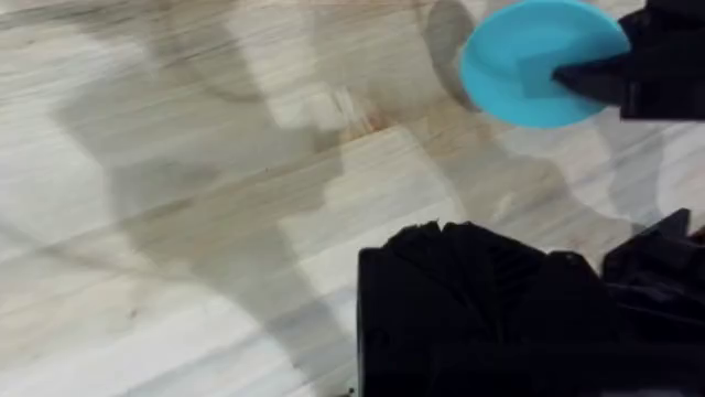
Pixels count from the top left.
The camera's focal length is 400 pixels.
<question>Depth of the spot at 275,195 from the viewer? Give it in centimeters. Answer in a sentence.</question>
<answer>The spot at 275,195 is at a depth of 33.4cm.</answer>
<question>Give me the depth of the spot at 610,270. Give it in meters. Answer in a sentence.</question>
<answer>The spot at 610,270 lies at roughly 0.579m from the camera.</answer>
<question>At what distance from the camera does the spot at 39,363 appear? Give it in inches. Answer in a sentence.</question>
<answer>The depth of the spot at 39,363 is 11.6in.</answer>
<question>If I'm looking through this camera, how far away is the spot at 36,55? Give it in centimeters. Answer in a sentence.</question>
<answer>The estimated depth of the spot at 36,55 from the camera is 23.8cm.</answer>
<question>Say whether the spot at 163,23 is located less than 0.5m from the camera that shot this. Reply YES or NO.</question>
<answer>YES</answer>
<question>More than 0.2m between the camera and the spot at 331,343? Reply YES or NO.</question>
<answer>YES</answer>
